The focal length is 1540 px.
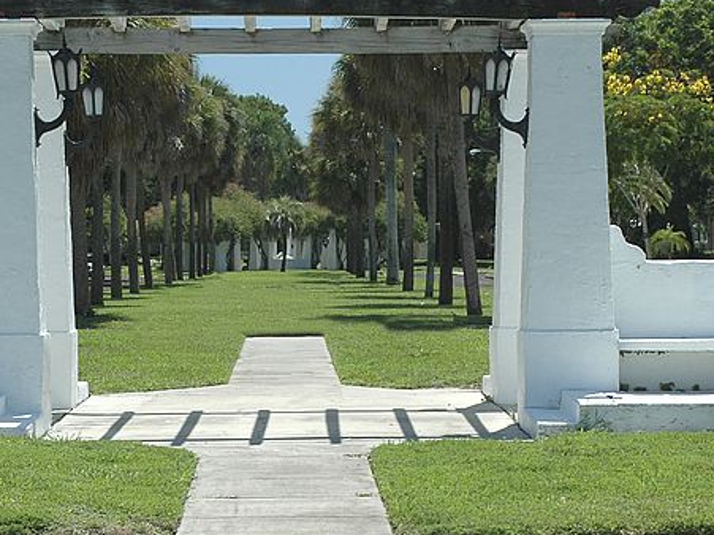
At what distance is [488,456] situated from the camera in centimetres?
1235

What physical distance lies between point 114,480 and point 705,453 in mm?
4637

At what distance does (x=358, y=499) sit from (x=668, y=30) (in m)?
63.2

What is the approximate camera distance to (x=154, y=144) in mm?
55037

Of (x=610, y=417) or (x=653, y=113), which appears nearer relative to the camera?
(x=610, y=417)

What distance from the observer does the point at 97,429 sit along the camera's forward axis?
1477cm

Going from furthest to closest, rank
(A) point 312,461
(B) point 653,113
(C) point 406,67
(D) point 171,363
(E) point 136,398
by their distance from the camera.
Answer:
(B) point 653,113 → (C) point 406,67 → (D) point 171,363 → (E) point 136,398 → (A) point 312,461

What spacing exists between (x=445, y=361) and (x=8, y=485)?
40.3ft

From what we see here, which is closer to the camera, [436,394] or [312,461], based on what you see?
[312,461]

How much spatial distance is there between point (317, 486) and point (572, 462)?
6.61ft

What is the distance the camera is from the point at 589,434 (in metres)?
13.2

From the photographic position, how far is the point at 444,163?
199ft

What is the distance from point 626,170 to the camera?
42.9m

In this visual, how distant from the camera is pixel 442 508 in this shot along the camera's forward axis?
397 inches

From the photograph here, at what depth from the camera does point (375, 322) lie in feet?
114

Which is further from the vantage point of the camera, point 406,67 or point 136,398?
point 406,67

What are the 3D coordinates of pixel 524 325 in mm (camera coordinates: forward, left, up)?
(14681, -1594, -552)

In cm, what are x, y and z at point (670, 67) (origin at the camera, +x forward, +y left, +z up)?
(6795, -1363, 870)

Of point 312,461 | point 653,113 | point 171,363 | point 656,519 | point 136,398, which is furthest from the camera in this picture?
point 653,113

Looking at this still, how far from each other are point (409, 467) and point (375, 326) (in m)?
20.8

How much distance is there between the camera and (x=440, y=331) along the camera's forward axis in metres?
30.6

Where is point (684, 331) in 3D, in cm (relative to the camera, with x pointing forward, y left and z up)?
(1545, -326, -64)

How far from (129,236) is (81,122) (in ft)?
81.4
